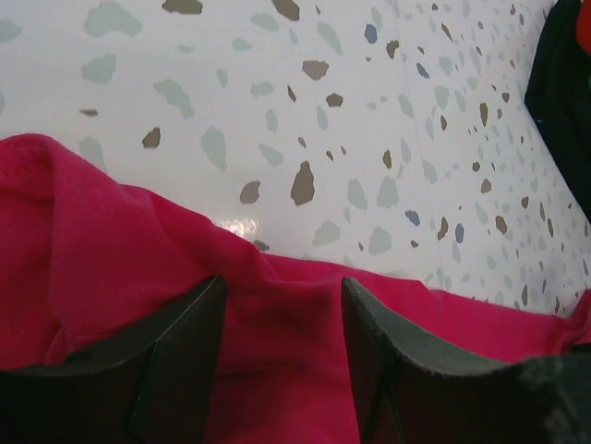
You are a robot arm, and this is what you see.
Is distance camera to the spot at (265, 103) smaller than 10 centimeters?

no

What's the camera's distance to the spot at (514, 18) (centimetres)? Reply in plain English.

That's 40.3 centimeters.

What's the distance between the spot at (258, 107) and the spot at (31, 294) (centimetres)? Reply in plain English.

Approximately 12.2 centimeters.

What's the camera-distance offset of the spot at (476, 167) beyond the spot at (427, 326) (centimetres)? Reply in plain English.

It's 7.7 centimeters deeper.

